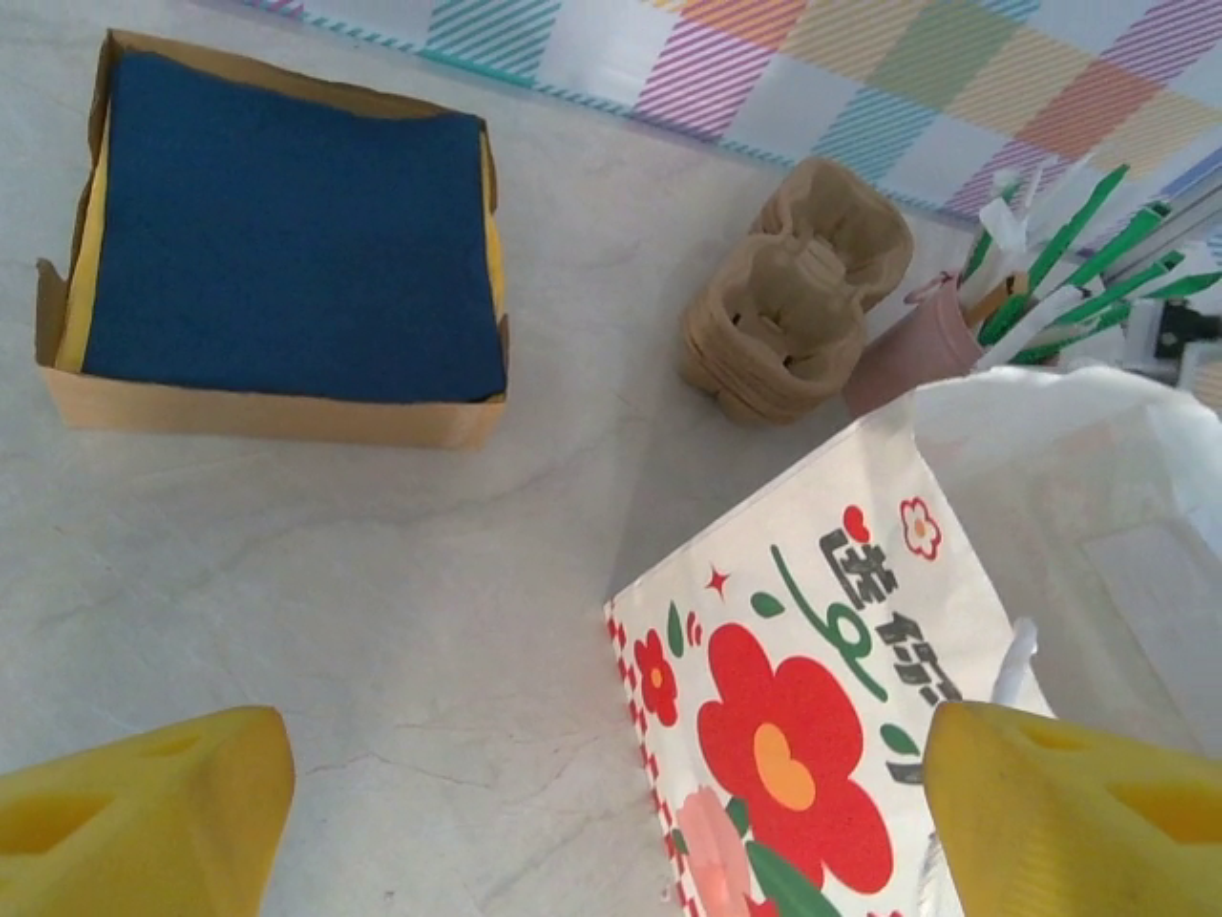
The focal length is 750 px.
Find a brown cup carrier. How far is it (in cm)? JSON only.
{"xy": [804, 314], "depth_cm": 50.3}
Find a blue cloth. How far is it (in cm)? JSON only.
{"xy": [294, 243], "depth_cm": 40.7}
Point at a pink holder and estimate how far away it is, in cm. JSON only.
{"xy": [930, 344], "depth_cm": 50.7}
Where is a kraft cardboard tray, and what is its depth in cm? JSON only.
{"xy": [90, 402], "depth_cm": 33.8}
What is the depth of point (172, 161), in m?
0.396
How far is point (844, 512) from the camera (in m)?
0.225
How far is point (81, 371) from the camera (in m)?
0.335
